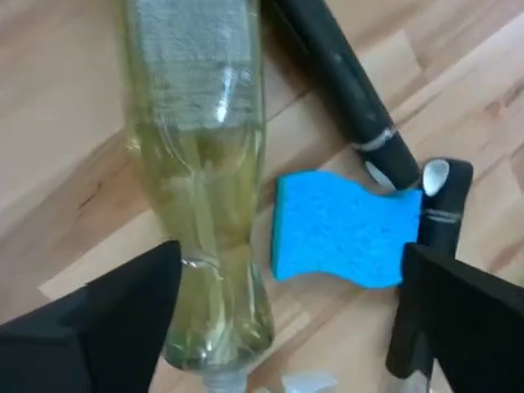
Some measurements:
Prompt: Is the pointing axis of your fingers within 37 mm of the blue sponge at <344, 228>?
Response: No.

Prompt: What forward distance along the gripper's pointing direction separates the fingertips from the blue sponge at <344, 228>?
Response: Approx. 112 mm.

